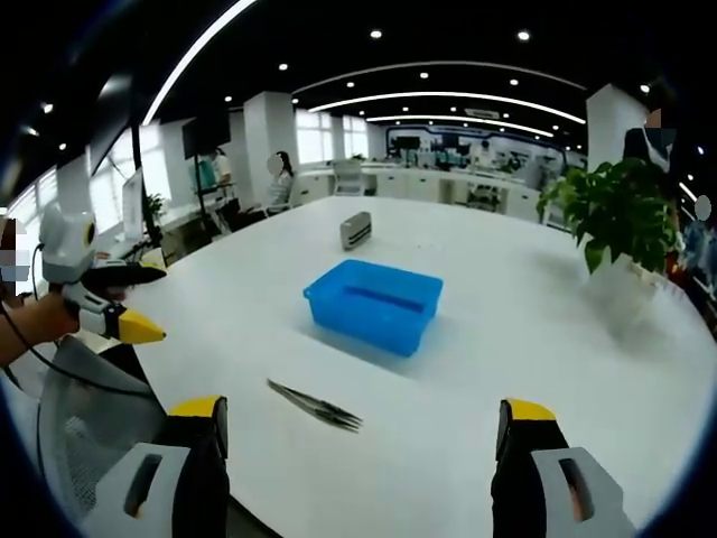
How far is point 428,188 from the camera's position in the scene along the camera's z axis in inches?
97.05

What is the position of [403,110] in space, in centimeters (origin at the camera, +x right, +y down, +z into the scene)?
(109.7, -458.2, 478.1)

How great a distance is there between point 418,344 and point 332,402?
4.81 inches

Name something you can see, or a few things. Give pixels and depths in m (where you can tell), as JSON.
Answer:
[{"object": "plant", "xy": [611, 212]}, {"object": "tweezers", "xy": [315, 405], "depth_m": 0.228}, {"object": "blue container", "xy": [374, 304], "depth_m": 0.375}]

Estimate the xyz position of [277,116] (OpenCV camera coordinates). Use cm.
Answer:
(-151.2, -310.2, 324.4)

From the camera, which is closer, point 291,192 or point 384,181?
point 291,192

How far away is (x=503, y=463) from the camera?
5.9 cm

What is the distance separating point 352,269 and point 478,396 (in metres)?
0.28

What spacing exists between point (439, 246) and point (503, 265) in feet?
0.56

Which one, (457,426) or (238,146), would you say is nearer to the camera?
(457,426)

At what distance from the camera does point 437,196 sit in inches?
97.08

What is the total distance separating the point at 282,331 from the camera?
13.08 inches

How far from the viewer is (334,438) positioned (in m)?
0.19

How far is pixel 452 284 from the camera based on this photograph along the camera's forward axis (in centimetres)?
42.2

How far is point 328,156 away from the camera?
18.363 ft

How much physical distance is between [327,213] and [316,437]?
85.0cm

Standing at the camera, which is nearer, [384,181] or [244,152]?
[384,181]

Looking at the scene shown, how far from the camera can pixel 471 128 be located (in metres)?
4.27
